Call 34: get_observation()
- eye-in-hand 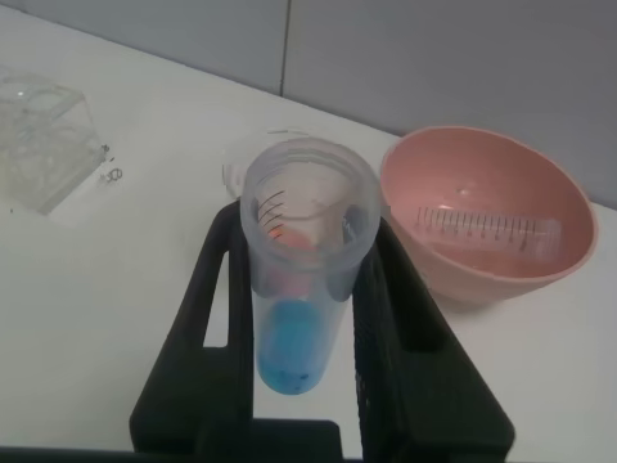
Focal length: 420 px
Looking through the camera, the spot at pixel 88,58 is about 49 centimetres away.
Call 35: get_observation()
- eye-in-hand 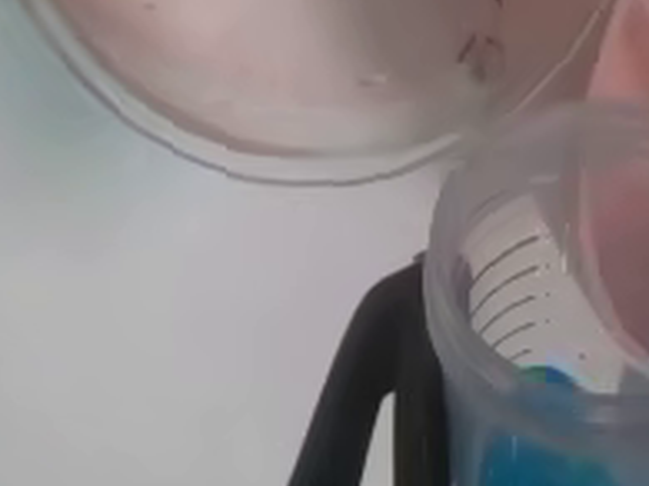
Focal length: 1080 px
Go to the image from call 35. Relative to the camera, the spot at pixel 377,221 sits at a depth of 28 centimetres.
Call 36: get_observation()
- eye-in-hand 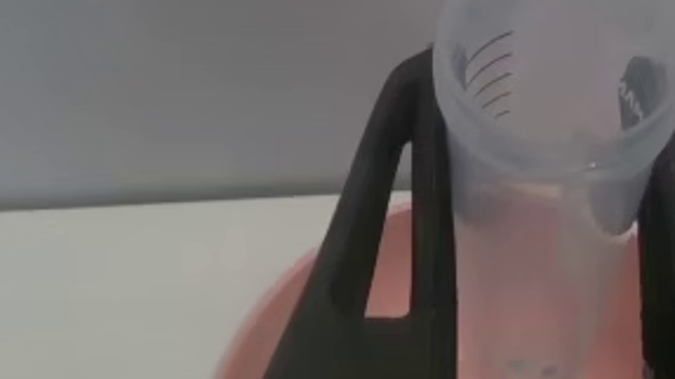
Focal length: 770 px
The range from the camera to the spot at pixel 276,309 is 23 centimetres.
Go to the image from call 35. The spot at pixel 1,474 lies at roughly 26 centimetres from the camera.
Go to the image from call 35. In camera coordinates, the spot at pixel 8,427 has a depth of 26 centimetres.
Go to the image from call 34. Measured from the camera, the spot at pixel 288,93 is 47 centimetres away.
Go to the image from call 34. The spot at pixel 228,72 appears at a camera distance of 48 centimetres.
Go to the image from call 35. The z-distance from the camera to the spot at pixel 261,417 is 29 centimetres.
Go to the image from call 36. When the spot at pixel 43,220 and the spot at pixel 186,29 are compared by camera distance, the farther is the spot at pixel 43,220.
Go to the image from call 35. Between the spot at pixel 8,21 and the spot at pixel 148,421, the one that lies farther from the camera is the spot at pixel 148,421.
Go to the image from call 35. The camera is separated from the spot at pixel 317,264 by 27 centimetres.
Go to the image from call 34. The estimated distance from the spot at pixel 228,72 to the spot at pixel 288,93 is 8 centimetres.
